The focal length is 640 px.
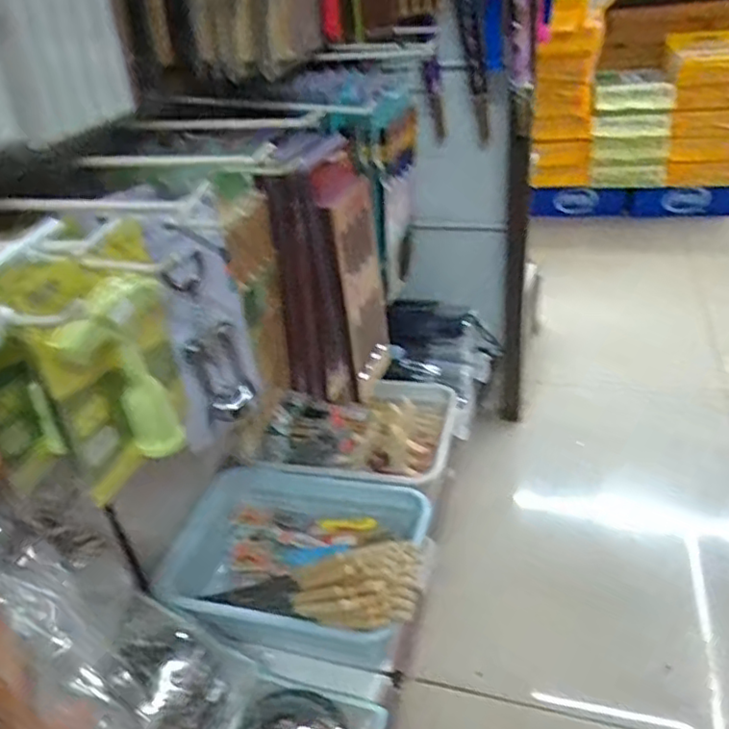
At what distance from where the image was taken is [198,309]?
533 millimetres

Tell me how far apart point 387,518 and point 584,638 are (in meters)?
0.799

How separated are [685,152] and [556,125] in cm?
56.7

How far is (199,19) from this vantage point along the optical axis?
54.6cm

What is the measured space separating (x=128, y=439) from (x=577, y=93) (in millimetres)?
2216

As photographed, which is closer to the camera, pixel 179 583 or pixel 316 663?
pixel 316 663

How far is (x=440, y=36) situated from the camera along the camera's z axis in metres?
1.103

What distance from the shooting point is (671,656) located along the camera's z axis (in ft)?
4.692

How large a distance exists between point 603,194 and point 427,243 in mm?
1433

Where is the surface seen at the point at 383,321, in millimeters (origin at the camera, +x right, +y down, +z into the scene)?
(25, -56, 839)

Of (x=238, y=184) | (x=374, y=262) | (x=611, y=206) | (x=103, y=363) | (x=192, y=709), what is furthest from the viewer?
(x=611, y=206)

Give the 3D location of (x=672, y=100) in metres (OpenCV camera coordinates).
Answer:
(1.002, -0.858, 2.069)

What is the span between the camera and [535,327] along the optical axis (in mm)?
1787

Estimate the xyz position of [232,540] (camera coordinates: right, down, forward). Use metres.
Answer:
(-0.201, 0.266, 0.965)

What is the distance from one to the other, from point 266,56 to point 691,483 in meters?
1.499

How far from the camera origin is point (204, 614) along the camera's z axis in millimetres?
791

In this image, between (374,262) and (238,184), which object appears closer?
(238,184)

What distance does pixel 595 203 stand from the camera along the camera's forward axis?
7.983 feet

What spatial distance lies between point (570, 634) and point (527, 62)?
121.4 centimetres

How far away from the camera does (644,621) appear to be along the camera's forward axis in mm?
1441

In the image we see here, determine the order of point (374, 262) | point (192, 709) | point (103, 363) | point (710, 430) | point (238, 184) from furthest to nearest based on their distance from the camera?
point (710, 430)
point (374, 262)
point (192, 709)
point (238, 184)
point (103, 363)

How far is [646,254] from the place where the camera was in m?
2.252

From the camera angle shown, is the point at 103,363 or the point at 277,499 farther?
the point at 277,499
